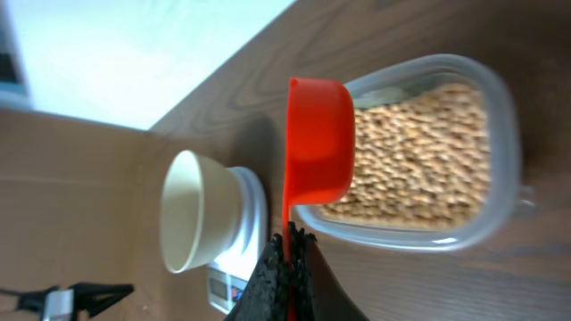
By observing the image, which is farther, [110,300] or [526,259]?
[110,300]

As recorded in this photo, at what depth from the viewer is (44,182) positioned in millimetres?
921

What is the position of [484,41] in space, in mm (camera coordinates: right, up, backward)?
(154, 89, -218)

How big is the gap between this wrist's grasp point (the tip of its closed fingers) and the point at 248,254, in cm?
31.6

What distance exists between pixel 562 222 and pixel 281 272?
0.192m

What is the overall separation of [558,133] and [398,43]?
15.1cm

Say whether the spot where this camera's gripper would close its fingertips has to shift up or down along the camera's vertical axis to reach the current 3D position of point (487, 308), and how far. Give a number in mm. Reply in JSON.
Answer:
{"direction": "down", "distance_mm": 67}

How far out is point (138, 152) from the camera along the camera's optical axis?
1.092 metres

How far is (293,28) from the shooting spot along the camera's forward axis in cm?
42.1

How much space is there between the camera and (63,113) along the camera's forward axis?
0.946m

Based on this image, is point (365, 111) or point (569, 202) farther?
point (365, 111)

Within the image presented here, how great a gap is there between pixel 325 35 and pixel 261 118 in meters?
0.157

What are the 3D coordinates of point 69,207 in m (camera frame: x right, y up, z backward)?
(-0.708, -0.160, -0.950)

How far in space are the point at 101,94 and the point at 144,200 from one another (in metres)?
0.380

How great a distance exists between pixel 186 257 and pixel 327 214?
0.273m

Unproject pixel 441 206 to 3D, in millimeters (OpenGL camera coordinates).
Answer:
(97, -29, -177)

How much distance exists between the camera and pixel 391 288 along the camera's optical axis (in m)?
0.249

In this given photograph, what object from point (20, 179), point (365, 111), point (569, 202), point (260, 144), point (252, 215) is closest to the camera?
point (569, 202)

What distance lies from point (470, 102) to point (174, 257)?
1.347 feet

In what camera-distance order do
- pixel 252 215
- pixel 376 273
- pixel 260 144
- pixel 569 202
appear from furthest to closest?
pixel 260 144 → pixel 252 215 → pixel 376 273 → pixel 569 202

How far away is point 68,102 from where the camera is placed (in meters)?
0.856

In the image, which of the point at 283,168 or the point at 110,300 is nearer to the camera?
the point at 283,168

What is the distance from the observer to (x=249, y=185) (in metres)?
0.408

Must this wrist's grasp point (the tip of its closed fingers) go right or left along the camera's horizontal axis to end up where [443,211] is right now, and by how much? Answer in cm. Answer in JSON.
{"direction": "right", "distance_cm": 9.7}

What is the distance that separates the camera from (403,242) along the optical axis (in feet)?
0.585

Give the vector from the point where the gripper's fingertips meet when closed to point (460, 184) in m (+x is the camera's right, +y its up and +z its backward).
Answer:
(0.104, 0.020, -0.073)

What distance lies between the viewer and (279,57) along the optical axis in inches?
17.26
